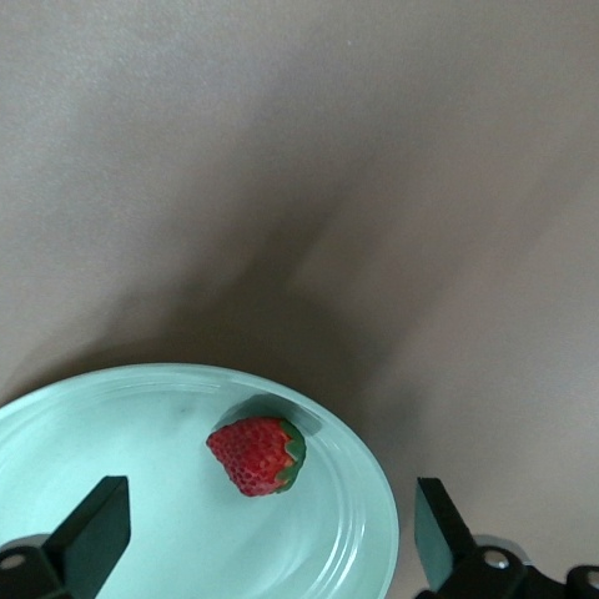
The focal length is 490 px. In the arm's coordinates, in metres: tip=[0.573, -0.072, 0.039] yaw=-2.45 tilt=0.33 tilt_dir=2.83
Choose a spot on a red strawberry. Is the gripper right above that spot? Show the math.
Red strawberry: pixel (260, 449)
Where the gripper would land: (268, 456)
Offset right in the image ~ -0.003 m
Offset up in the image ~ 0.001 m
Image right, in the arm's axes = (cos(yaw), sin(yaw)) = (cos(-2.45), sin(-2.45)) = (-0.770, -0.638)
Image up, in the arm's axes = (-sin(yaw), cos(yaw)) = (0.638, -0.770)
Move = offset right * image right + offset up * image up = -0.003 * (-0.770, -0.638) + 0.001 * (0.638, -0.770) = (0.003, 0.001) m
Goal = tip + move = (0.573, -0.072) + (0.003, 0.001) = (0.576, -0.071) m
Distance to move = sqrt(0.003**2 + 0.001**2) = 0.003 m
Lined up (within 0.02 m)? 0.003 < 0.02, so yes
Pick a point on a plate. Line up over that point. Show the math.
Plate: pixel (5, 483)
Where the gripper would land: (268, 456)
Offset right in the image ~ -0.102 m
Offset up in the image ~ -0.015 m
Image right, in the arm's axes = (cos(yaw), sin(yaw)) = (cos(-2.45), sin(-2.45)) = (-0.770, -0.638)
Image up, in the arm's axes = (-sin(yaw), cos(yaw)) = (0.638, -0.770)
Move = offset right * image right + offset up * image up = -0.102 * (-0.770, -0.638) + (-0.015) * (0.638, -0.770) = (0.069, 0.077) m
Goal = tip + move = (0.573, -0.072) + (0.069, 0.077) = (0.642, 0.005) m
Distance to move = sqrt(0.069**2 + 0.077**2) = 0.103 m
Lined up before the move (within 0.02 m)? 0.103 >= 0.02, so no
